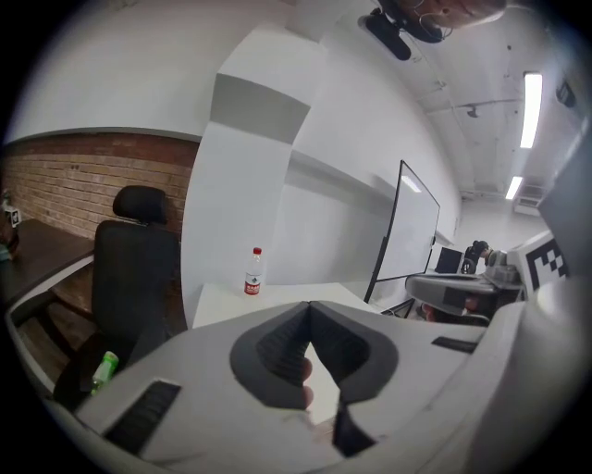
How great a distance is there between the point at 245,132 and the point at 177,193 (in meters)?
0.49

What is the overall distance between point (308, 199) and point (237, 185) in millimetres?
470

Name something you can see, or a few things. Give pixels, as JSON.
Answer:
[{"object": "water bottle", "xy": [252, 270]}]

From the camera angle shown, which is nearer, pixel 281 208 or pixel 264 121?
pixel 264 121

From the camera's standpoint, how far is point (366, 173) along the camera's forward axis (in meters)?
0.89

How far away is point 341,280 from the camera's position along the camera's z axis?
1.14 metres

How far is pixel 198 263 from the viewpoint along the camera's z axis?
525 mm

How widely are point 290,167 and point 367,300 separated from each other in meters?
1.00

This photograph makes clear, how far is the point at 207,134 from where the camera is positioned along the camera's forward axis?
442mm

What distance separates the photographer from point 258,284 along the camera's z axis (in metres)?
0.54

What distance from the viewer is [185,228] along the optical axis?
0.48 m

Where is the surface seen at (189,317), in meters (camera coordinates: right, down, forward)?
(-0.564, 0.418, 0.531)

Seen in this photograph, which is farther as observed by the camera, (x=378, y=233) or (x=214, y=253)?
(x=378, y=233)

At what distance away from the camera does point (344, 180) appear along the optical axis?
3.034 feet

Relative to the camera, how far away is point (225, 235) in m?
0.56

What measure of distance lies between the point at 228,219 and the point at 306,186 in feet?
1.72

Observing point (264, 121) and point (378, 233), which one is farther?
point (378, 233)

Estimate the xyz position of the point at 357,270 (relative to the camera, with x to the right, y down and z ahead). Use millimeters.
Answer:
(518, 334, 1206)
